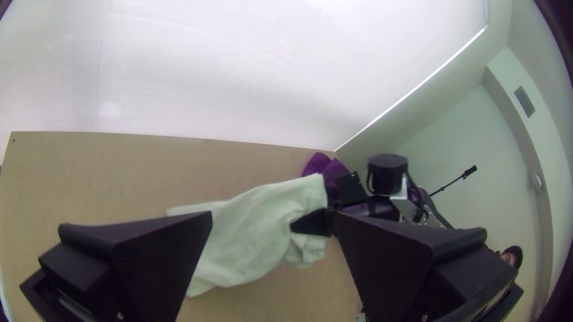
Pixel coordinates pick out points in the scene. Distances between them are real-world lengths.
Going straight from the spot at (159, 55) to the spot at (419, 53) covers 97.4 cm.
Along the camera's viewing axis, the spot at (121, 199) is 32.5 cm out.
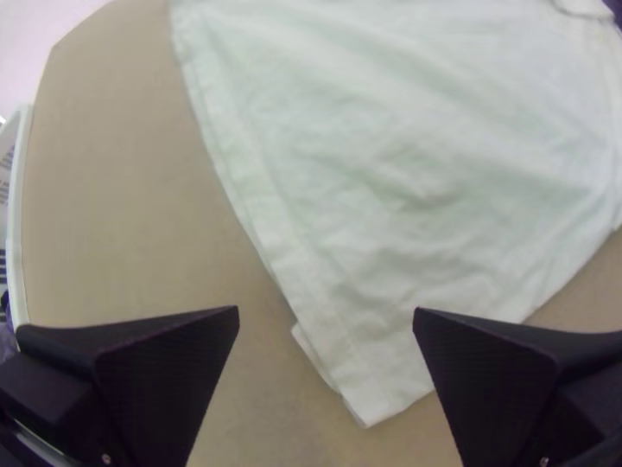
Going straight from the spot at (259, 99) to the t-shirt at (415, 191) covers 12.5 cm.
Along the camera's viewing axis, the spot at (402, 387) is 15.6 cm out.
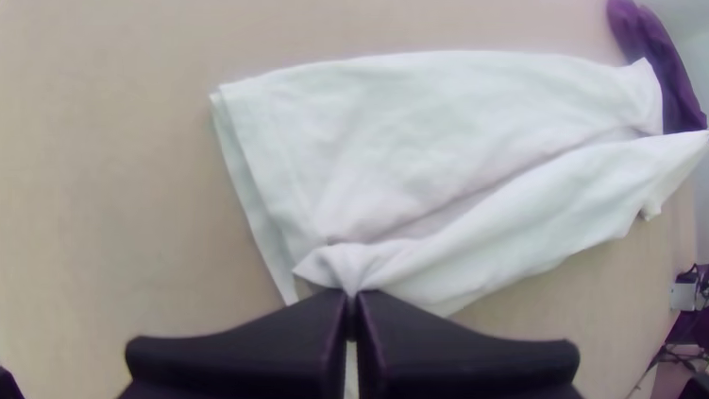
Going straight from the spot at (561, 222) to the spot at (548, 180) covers 3.3 cm.
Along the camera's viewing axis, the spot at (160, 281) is 16.3 cm out.
